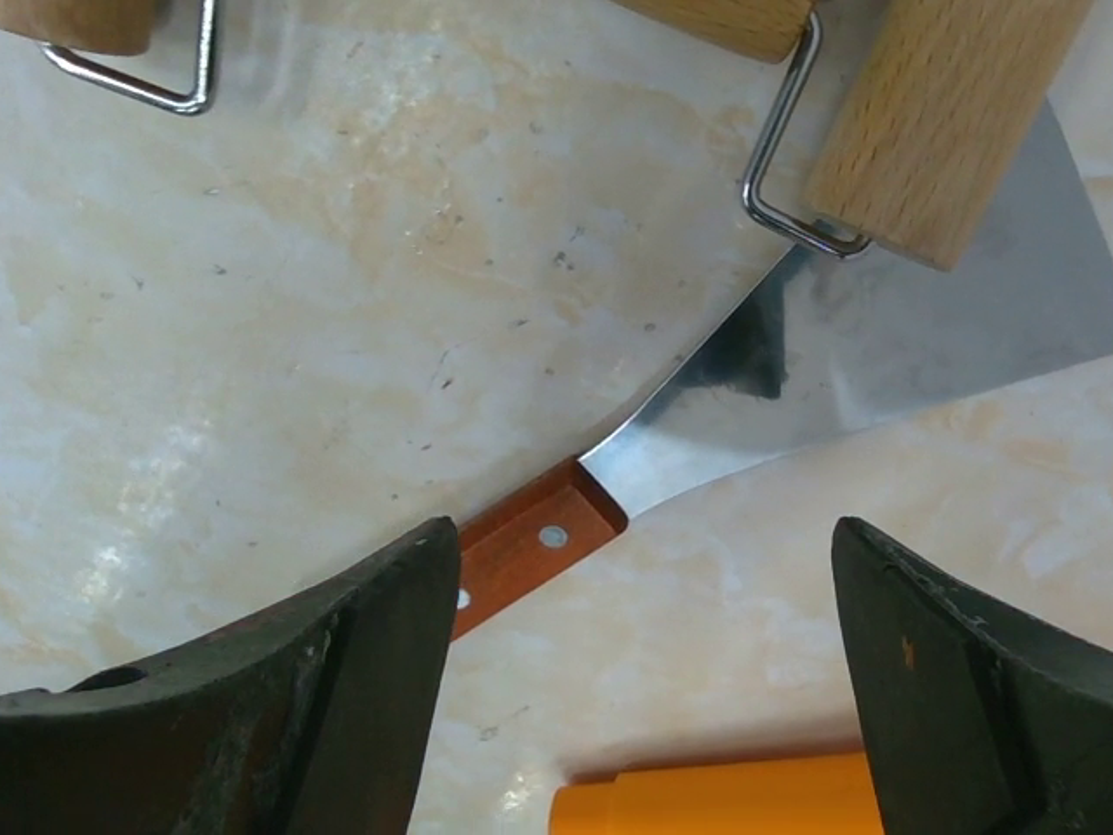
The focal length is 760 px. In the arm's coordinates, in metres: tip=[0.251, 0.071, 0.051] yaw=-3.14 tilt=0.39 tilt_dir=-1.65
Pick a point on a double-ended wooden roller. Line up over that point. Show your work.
Double-ended wooden roller: pixel (939, 108)
Going straight down, the gripper lands at: (643, 431)
Offset right in the picture ≈ 0.046 m
Offset up in the picture ≈ 0.077 m
Picture right, in the arm's axes = (cos(yaw), sin(yaw)) = (cos(-3.14), sin(-3.14)) = (-1.000, -0.002)
Picture up, in the arm's axes = (-sin(yaw), cos(yaw)) = (0.002, -1.000)
Move = offset right * picture right + offset up * picture up = 0.046 * (-1.000, -0.002) + 0.077 * (0.002, -1.000) = (-0.046, -0.077) m
Target = tip + move = (0.251, 0.071) + (-0.046, -0.077) = (0.205, -0.006) m
Distance to move = sqrt((-0.046)^2 + (-0.077)^2) = 0.090 m
Lined up already (within 0.02 m)? 0.090 >= 0.02, so no
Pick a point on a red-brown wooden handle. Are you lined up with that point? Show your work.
Red-brown wooden handle: pixel (560, 517)
Going straight down, the gripper lands at: (643, 431)
Offset right in the picture ≈ -0.020 m
Offset up in the picture ≈ -0.017 m
Picture right, in the arm's axes = (cos(yaw), sin(yaw)) = (cos(-3.14), sin(-3.14)) = (-1.000, -0.002)
Picture up, in the arm's axes = (-sin(yaw), cos(yaw)) = (0.002, -1.000)
Move = offset right * picture right + offset up * picture up = -0.020 * (-1.000, -0.002) + (-0.017) * (0.002, -1.000) = (0.020, 0.017) m
Target = tip + move = (0.251, 0.071) + (0.020, 0.017) = (0.271, 0.088) m
Distance to move = sqrt(0.020^2 + 0.017^2) = 0.026 m
Lined up (within 0.02 m)? 0.026 >= 0.02, so no
